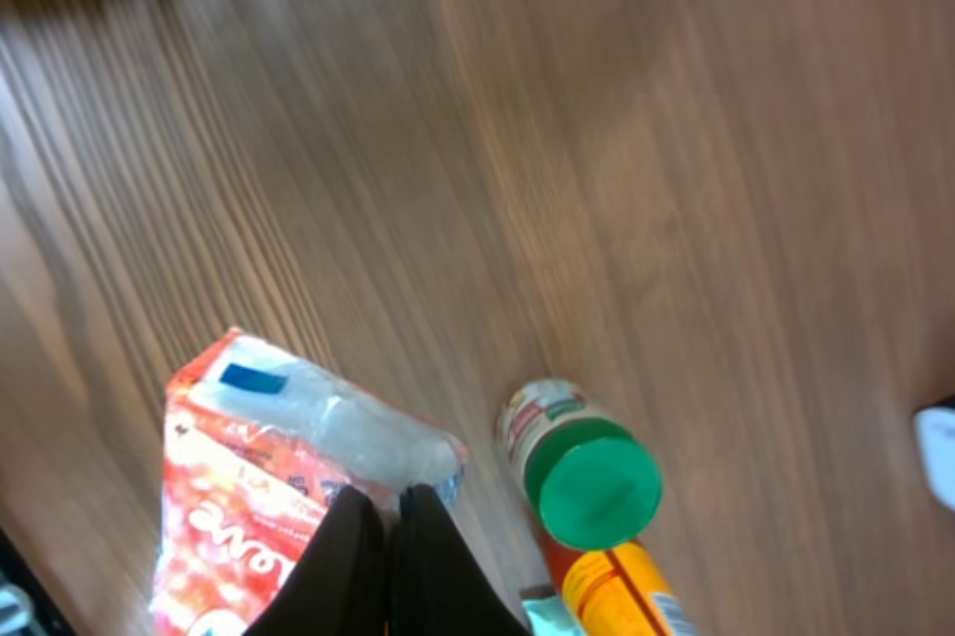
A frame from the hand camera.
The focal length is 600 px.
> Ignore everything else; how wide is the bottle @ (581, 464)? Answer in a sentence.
For the bottle @ (581, 464), the width is 2.4 inches.
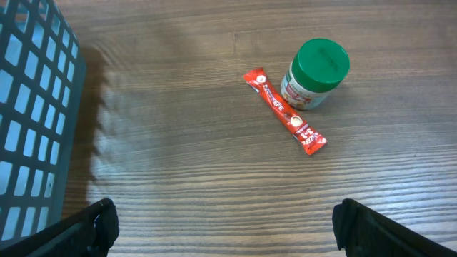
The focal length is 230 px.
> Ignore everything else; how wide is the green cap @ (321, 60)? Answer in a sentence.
For the green cap @ (321, 60), the width is 2.7 inches.
